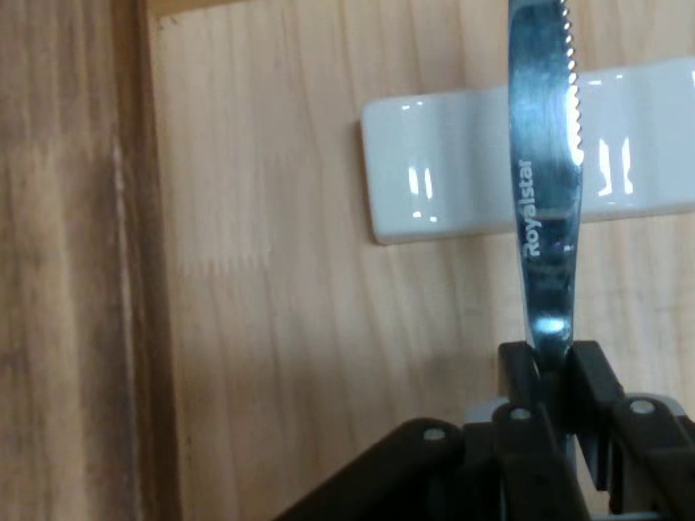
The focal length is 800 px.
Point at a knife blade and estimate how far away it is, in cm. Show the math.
Pixel: (546, 176)
Edges: (512, 174), (582, 172)
Size in pixels = sqrt((582 - 512)**2 + (174 - 172)**2) = 70 px
True size ~ 1.6 cm
Depth = focal length * true size / size in pixels = 800 * 1.6 / 70 = 18.3 cm
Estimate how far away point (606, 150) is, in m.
0.24
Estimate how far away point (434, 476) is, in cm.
13.6
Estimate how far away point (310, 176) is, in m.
0.27
